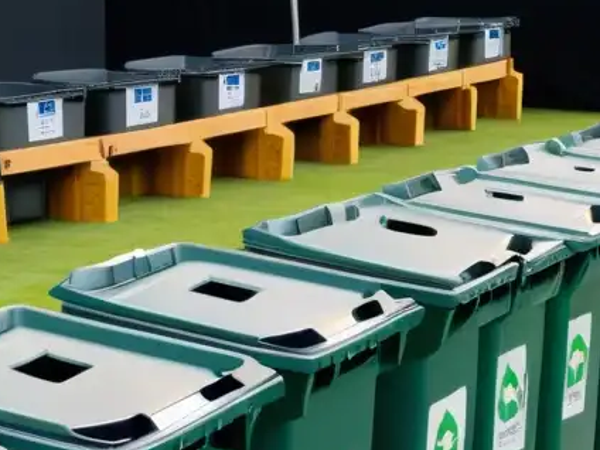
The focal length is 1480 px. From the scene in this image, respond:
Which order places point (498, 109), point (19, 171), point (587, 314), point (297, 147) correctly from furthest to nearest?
point (498, 109) → point (297, 147) → point (19, 171) → point (587, 314)

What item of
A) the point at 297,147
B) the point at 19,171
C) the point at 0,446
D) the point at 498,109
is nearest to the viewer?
the point at 0,446

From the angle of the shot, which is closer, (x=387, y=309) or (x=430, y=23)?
(x=387, y=309)

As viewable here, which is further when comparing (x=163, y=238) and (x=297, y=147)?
(x=297, y=147)

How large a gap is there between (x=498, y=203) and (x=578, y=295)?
44 cm

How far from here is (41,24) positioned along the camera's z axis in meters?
11.6

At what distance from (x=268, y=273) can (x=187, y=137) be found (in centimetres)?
553

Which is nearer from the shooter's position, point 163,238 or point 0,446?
point 0,446

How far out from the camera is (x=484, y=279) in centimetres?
334

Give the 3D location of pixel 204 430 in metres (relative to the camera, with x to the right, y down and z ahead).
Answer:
(-0.16, 0.34, 2.46)

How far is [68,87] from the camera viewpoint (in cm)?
805

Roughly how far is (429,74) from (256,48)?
1.50m

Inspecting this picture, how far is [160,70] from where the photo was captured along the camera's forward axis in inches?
358

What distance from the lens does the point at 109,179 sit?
8.24 metres

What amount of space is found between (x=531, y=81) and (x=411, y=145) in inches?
99.0

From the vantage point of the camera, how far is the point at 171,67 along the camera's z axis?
953cm

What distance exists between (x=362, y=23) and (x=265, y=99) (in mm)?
4235

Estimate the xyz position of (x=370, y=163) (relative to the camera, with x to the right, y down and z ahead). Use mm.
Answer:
(481, -425, 10249)

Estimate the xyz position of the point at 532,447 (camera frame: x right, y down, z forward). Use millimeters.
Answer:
(606, 582, 3891)

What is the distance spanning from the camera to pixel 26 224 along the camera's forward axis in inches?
324

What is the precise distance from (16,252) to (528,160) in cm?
338

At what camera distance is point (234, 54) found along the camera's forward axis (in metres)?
10.1

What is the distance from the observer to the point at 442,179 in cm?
461
